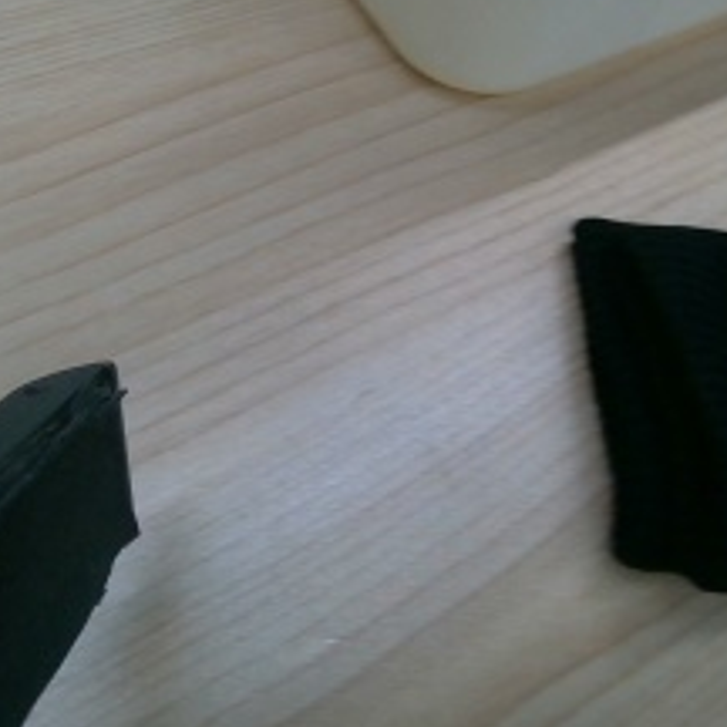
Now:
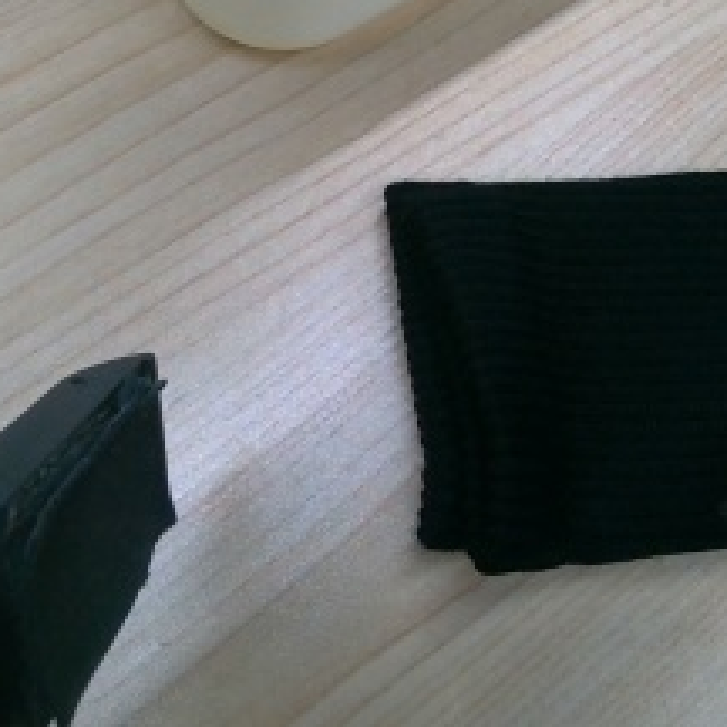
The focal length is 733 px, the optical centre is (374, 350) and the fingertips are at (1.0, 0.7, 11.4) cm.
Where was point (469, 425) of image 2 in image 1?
[683, 440]
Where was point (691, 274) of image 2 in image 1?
out of view
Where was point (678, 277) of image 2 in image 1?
out of view
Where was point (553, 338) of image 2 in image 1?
out of view
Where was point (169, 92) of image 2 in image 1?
[366, 115]
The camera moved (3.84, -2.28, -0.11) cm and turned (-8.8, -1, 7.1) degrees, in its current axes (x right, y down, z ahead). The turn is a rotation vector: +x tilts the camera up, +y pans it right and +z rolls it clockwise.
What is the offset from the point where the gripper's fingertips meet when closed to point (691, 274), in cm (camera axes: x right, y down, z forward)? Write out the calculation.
In image 1: out of view, so can't triangulate
Depth by eye ~ 14.5 cm
Right of the camera = (x - centre x) * depth / focal length = (691 - 374) * 14.5 / 733 = 6.3 cm
Down from the camera = (y - centre y) * depth / focal length = (274 - 350) * 14.5 / 733 = -1.5 cm
From the fingertips = (right, down, depth) - fingertips = (6.3, -1.5, 14.5) - (1.0, 0.7, 11.4) = (5.3, -2.2, 3.1) cm
Between the fingers? no
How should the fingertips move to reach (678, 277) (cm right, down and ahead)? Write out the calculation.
In image 1: out of view, so can't triangulate
Depth by eye ~ 14.5 cm
Right of the camera = (x - centre x) * depth / focal length = (678 - 374) * 14.5 / 733 = 6.0 cm
Down from the camera = (y - centre y) * depth / focal length = (277 - 350) * 14.5 / 733 = -1.4 cm
From the fingertips = (right, down, depth) - fingertips = (6.0, -1.4, 14.5) - (1.0, 0.7, 11.4) = (5.0, -2.1, 3.1) cm
Between the fingers? no
